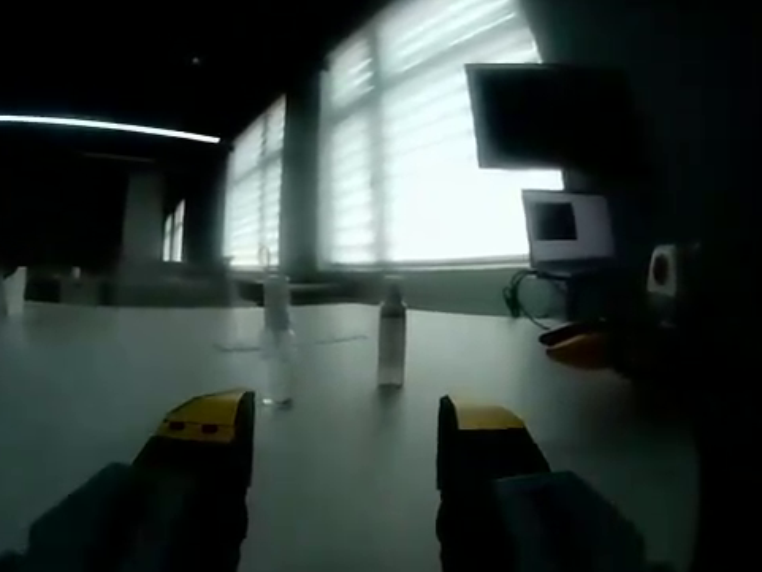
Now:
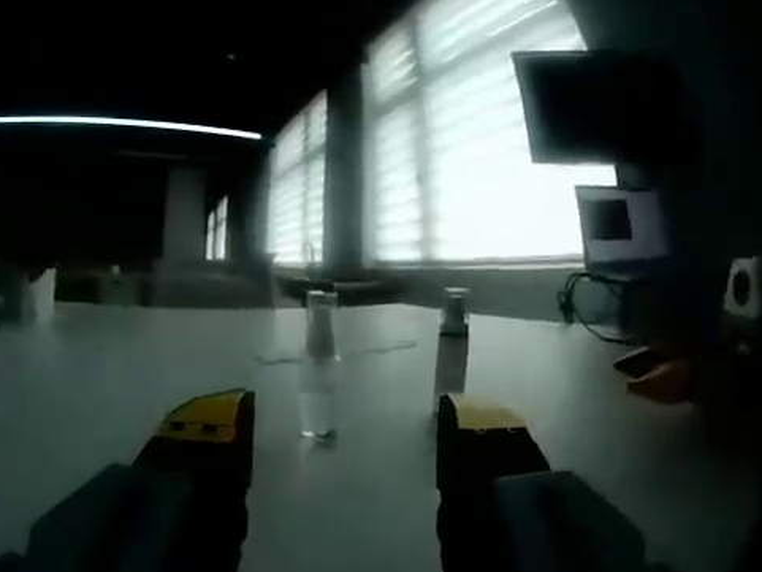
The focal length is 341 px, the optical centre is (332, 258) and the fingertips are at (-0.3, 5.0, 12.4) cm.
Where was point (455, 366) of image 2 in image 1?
[396, 345]
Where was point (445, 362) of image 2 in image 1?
[387, 341]
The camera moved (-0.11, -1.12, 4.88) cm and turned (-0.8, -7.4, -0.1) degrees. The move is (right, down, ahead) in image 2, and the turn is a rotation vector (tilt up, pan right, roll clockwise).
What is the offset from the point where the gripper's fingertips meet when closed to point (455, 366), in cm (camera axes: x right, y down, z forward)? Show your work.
In image 1: (396, 345)
Lens distortion: too large to triangulate
Estimated depth ≈ 28.4 cm
Right of the camera ≈ 11.2 cm
Down from the camera ≈ 9.9 cm
From the fingertips = (right, down, depth) − fingertips = (11.2, 9.9, 28.4) − (-0.3, 5.0, 12.4) = (11.5, 4.9, 16.0) cm
Between the fingers? no
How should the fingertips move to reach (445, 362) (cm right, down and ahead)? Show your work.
In image 1: (387, 341)
Lens distortion: too large to triangulate
Estimated depth ≈ 28.8 cm
Right of the camera ≈ 10.4 cm
Down from the camera ≈ 9.4 cm
From the fingertips = (right, down, depth) − fingertips = (10.4, 9.4, 28.8) − (-0.3, 5.0, 12.4) = (10.7, 4.4, 16.4) cm
Between the fingers? no
